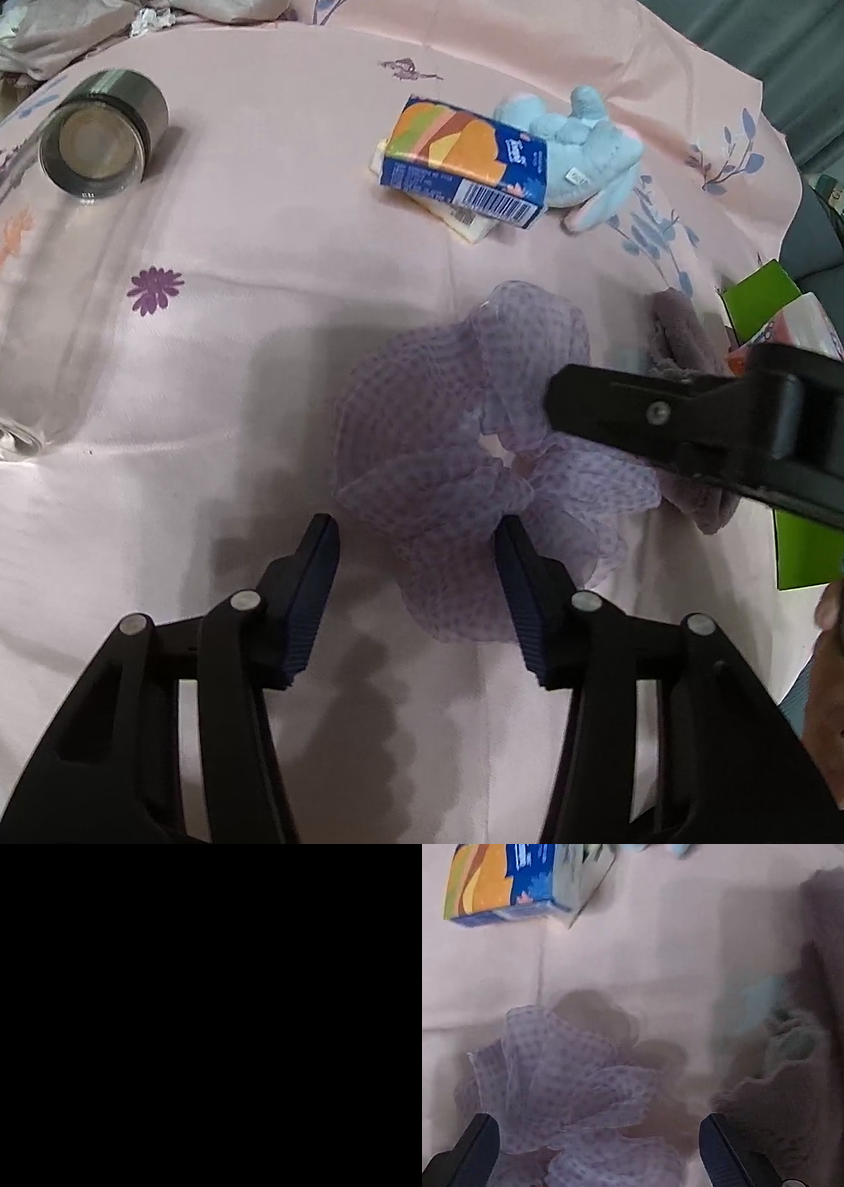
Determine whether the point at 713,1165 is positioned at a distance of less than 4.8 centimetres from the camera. No
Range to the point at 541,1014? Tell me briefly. The point at 541,1014 sits about 13.4 centimetres away.
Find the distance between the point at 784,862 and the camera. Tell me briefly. 16.6 centimetres or so.
